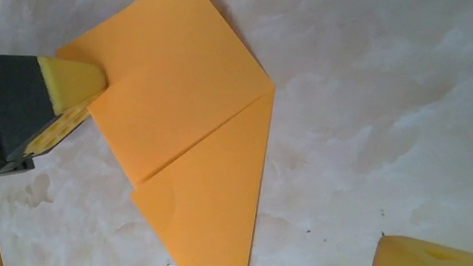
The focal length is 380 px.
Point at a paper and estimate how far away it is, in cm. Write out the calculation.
Location: (182, 112)
Edge pixels: (133, 201), (271, 109)
Size in pixels = sqrt((271 - 133)^2 + (201 - 109)^2) = 166 px
True size ≈ 9.0 cm
Distance = focal length * true size / size in pixels = 380 * 9.0 / 166 = 20.6 cm
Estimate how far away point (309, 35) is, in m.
0.19
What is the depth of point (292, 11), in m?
0.20
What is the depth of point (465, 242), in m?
0.14
